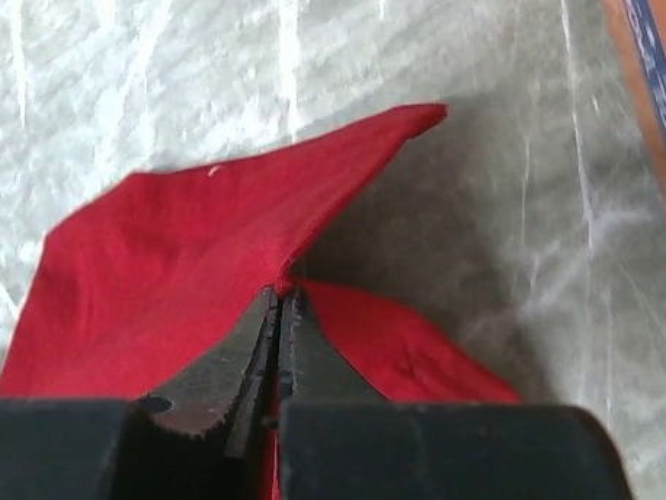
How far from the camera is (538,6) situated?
0.218m

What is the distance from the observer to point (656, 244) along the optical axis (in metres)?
0.220

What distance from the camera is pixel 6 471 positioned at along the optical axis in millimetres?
31

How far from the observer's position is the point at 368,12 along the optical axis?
23.4cm

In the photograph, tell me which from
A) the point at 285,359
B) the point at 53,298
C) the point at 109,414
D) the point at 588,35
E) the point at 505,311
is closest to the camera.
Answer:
the point at 109,414

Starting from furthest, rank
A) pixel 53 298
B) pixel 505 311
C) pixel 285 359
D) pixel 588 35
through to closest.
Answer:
pixel 53 298 > pixel 505 311 > pixel 588 35 > pixel 285 359

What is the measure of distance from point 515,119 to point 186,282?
0.522ft

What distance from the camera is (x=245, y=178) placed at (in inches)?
10.09

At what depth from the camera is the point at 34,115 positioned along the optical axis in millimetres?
283

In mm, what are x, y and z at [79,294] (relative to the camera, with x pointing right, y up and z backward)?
(-131, -23, -290)

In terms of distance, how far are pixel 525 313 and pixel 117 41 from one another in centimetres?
22.3

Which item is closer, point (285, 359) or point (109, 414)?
point (109, 414)

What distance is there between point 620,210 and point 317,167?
119 mm

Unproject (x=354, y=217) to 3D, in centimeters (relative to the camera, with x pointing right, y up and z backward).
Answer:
(0.9, 1.4, -24.9)

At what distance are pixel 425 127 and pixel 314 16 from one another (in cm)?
6.9

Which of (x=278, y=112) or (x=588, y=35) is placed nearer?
(x=588, y=35)

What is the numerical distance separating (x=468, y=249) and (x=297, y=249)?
76 millimetres

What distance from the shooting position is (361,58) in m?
0.238

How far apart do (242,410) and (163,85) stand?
224mm

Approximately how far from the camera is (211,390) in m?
0.082

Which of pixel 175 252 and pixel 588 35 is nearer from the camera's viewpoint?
pixel 588 35

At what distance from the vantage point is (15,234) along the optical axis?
0.297 meters

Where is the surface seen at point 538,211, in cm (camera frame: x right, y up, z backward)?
(8.1, 1.5, -22.9)
